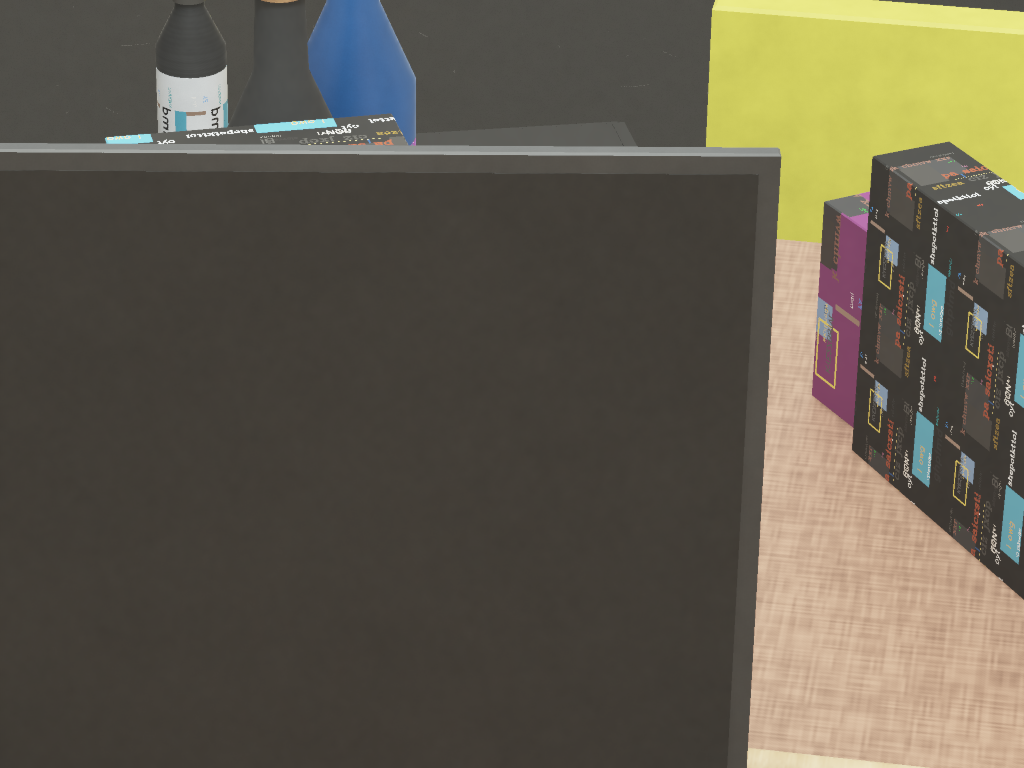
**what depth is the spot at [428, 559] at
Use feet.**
Roughly 4.9 feet.

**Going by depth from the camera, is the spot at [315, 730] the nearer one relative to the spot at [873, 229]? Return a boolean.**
true

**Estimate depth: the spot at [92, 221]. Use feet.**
About 4.7 feet.

